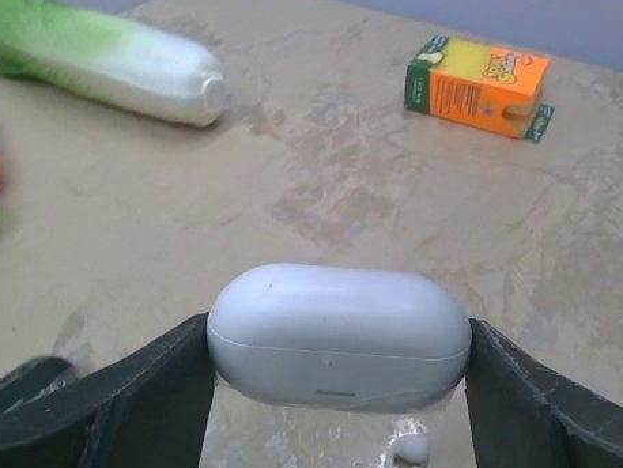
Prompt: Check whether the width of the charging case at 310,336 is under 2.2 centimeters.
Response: no

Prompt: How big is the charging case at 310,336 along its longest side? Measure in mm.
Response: It comes to about 64 millimeters.

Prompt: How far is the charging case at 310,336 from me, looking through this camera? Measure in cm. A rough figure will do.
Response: The depth is 12 centimeters.

